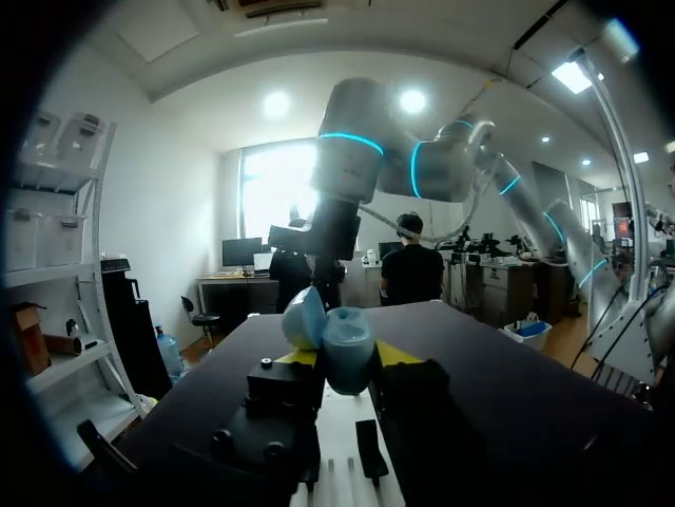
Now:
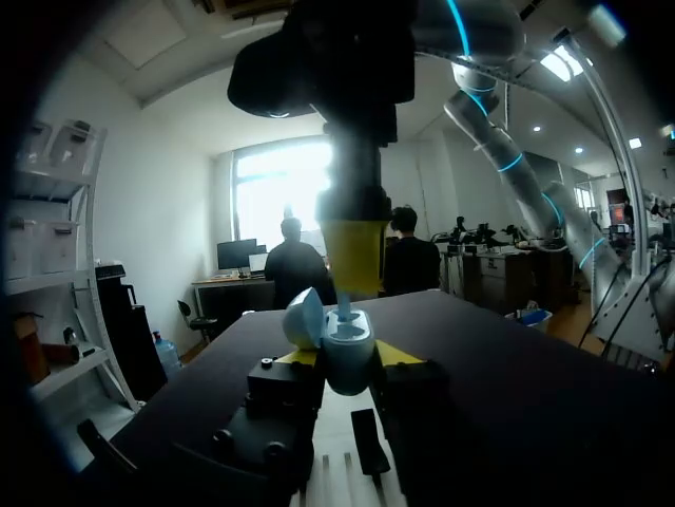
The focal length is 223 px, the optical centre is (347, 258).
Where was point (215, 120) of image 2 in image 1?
[225, 118]
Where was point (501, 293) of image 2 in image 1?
[502, 303]
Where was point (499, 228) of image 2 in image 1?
[503, 238]
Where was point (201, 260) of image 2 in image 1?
[206, 256]
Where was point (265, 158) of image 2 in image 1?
[273, 158]
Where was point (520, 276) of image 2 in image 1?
[522, 287]
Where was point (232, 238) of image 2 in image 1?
[238, 235]
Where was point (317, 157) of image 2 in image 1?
hidden
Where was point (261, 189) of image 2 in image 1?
[268, 188]
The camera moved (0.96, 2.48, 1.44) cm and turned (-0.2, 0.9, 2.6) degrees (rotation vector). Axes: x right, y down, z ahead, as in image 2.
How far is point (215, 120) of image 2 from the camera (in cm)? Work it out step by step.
Same point in image 1: (225, 118)
Lens distortion: too large to triangulate
Estimated depth: about 181.6 cm
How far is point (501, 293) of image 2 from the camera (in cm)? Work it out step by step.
Same point in image 1: (502, 303)
Lens distortion: too large to triangulate
Estimated depth: about 152.8 cm
